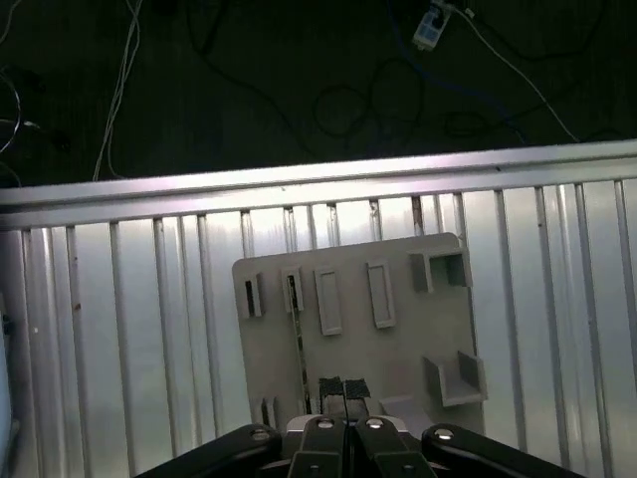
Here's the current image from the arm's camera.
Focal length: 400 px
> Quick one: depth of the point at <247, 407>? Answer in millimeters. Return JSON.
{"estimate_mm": 355}
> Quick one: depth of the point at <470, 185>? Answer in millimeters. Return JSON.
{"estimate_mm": 370}
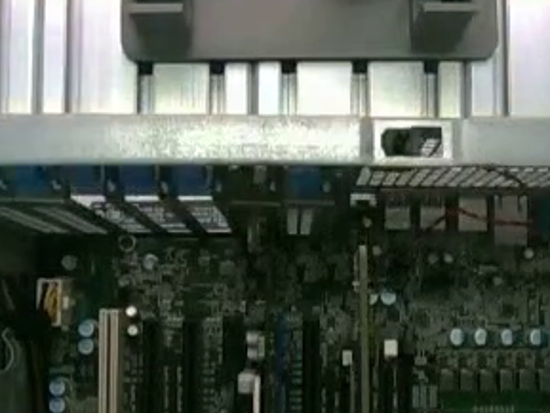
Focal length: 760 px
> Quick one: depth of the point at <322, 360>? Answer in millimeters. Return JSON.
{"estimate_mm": 384}
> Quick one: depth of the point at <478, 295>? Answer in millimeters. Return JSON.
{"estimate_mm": 389}
